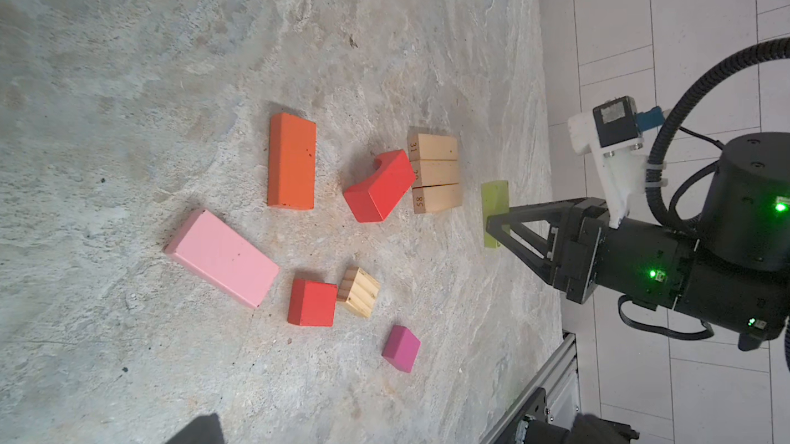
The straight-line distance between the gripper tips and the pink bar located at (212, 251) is 0.163 m.
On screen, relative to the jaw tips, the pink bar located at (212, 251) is higher.
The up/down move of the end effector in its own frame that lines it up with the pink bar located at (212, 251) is 0.022 m down.
